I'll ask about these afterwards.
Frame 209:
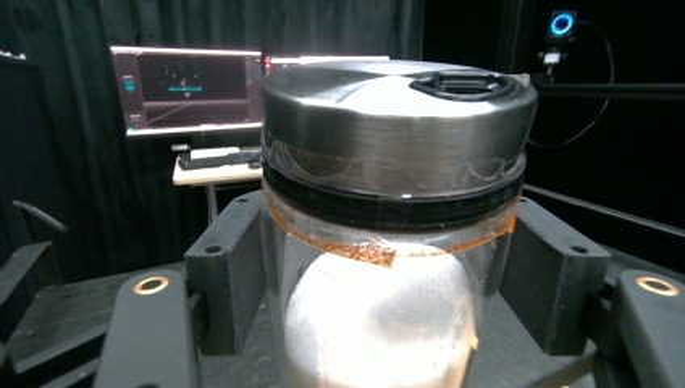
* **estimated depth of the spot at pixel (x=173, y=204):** 1.93 m.
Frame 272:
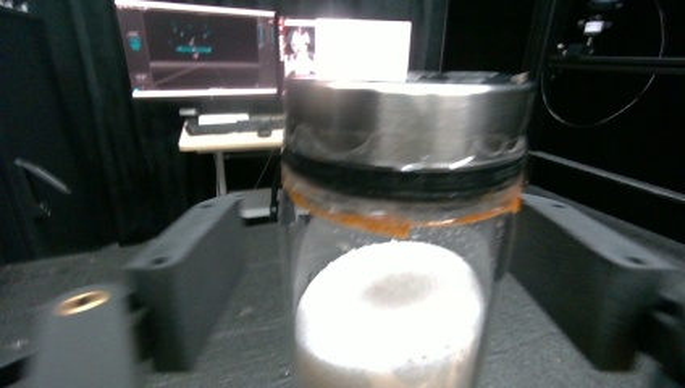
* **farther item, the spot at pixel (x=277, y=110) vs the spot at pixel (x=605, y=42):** The spot at pixel (x=277, y=110).
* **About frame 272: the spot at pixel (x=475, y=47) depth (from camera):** 1.58 m.
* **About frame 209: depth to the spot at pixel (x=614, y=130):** 1.05 m.
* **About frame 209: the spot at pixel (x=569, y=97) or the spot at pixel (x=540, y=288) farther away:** The spot at pixel (x=569, y=97).
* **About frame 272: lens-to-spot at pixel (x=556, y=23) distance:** 1.07 m.
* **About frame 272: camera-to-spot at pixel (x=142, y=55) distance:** 1.51 m.
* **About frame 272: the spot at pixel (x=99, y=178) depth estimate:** 1.75 m.
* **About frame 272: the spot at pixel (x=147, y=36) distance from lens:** 1.50 m.
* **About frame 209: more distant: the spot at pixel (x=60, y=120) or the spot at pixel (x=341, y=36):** The spot at pixel (x=341, y=36).
